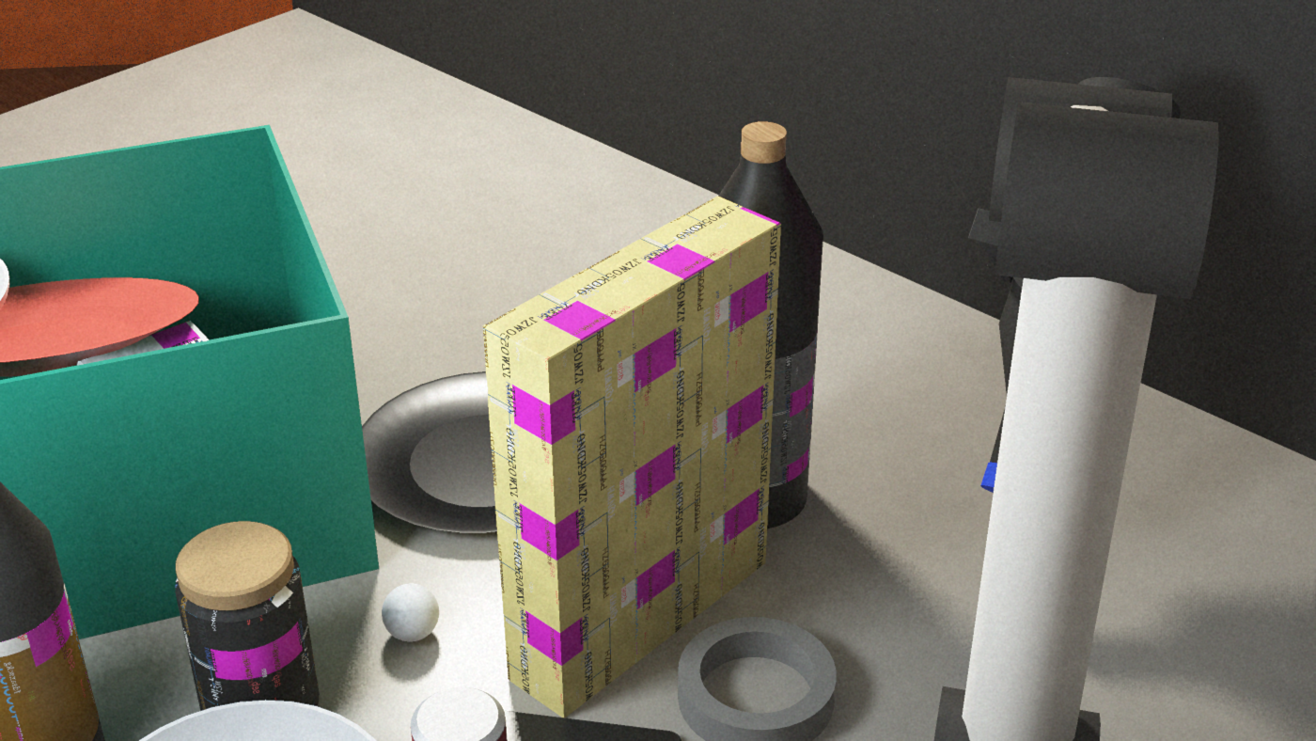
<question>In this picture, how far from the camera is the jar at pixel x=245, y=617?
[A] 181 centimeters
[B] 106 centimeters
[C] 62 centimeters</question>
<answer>B</answer>
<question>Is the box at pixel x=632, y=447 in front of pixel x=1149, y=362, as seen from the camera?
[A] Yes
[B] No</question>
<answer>A</answer>
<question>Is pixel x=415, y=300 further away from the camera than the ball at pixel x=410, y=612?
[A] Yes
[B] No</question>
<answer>A</answer>
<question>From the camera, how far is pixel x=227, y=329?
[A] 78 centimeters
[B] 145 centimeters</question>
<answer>B</answer>
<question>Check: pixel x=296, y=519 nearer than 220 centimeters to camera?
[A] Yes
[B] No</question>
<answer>A</answer>
